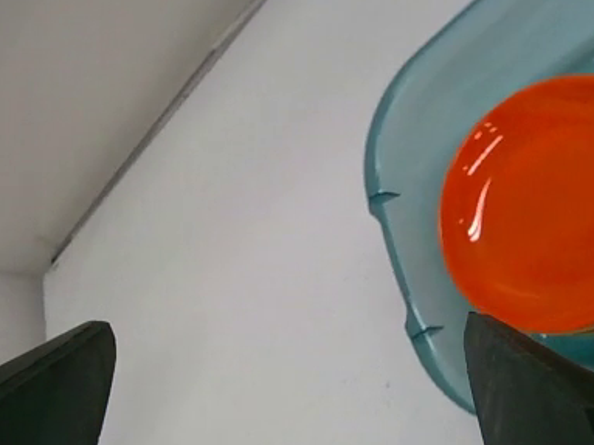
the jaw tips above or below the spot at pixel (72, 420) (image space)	above
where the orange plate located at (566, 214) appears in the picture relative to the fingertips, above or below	above
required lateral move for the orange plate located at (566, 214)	right
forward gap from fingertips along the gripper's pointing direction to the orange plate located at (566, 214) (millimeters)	166
